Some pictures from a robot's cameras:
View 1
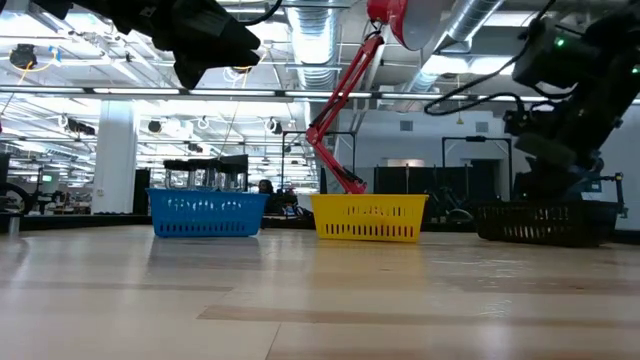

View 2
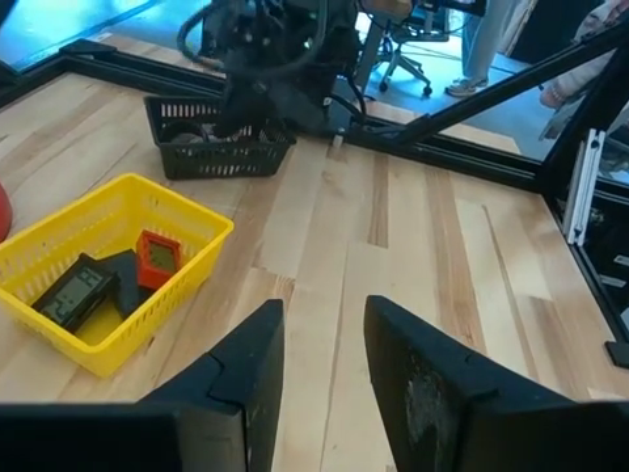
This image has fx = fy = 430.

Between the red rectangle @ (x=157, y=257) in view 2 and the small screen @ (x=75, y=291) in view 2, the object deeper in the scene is the red rectangle.
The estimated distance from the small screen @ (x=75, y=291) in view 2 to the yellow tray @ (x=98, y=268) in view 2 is 0.024 m.
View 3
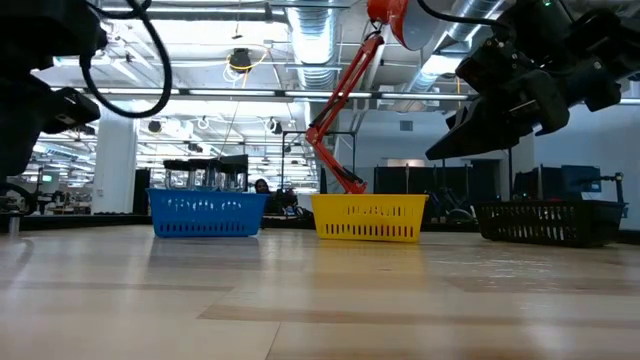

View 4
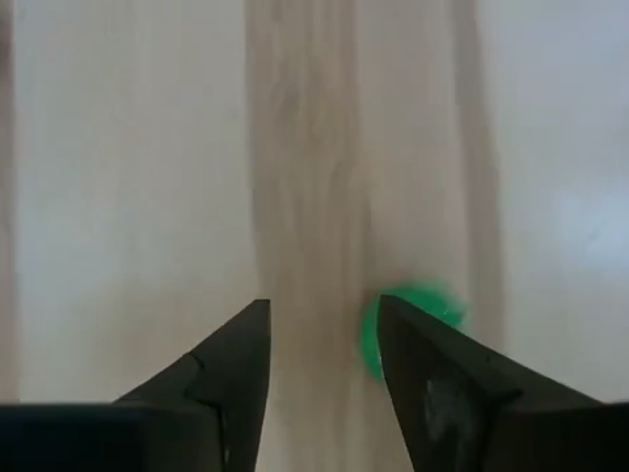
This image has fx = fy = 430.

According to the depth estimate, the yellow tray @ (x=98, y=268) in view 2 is 0.312 m from the camera.
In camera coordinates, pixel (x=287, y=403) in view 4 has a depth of 0.167 m.
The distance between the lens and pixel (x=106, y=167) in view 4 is 0.159 m.
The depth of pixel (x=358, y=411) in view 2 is 0.309 m.
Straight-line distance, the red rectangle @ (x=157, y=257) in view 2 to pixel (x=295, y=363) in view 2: 0.141 m.
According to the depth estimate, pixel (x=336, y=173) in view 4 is 0.175 m from the camera.
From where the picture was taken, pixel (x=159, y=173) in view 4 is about 0.162 m away.
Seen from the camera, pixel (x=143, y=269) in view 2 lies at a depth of 0.311 m.
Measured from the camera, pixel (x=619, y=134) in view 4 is 0.201 m away.
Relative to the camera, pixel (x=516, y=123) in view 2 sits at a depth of 2.560 m.
